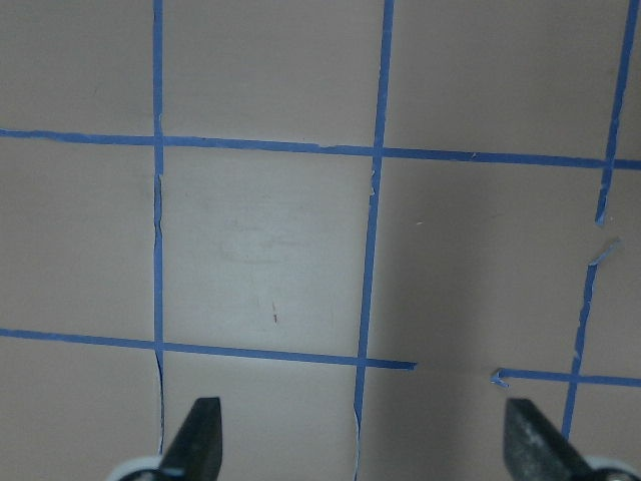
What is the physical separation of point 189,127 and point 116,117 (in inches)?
3.23

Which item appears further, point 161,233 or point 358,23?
point 161,233

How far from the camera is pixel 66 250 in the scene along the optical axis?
21.21 inches

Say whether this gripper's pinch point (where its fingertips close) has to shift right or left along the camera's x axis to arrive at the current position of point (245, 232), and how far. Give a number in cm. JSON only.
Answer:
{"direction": "left", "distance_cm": 9.9}

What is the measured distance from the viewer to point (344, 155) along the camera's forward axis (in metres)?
0.501

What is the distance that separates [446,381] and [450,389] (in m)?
0.011

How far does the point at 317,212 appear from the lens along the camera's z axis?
1.684 ft

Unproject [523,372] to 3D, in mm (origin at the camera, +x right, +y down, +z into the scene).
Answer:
(228, 148, 529)

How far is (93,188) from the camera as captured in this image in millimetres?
524

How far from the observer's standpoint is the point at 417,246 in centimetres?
51.3

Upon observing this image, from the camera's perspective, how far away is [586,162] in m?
0.487

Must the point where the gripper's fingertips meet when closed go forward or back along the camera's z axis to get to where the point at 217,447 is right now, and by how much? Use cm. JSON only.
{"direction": "back", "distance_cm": 1.9}

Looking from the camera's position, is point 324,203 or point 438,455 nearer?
point 324,203

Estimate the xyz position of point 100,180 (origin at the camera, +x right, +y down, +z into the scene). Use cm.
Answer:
(-25.0, -6.9, 52.2)

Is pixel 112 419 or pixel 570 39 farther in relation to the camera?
pixel 112 419

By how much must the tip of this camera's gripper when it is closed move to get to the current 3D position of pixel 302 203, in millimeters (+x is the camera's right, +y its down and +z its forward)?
(-35, -100, 352)

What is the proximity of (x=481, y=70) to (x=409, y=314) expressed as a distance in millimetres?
271

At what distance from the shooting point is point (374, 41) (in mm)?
479

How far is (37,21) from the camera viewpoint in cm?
49.6

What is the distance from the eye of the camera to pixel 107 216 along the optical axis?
0.529 meters

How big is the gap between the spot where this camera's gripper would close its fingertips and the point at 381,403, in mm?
414

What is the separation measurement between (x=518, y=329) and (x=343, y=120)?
30.3 centimetres

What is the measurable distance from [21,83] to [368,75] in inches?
14.94

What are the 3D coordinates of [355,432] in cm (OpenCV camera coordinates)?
(3.8, 22.8, 55.7)

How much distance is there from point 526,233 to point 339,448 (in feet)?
1.090
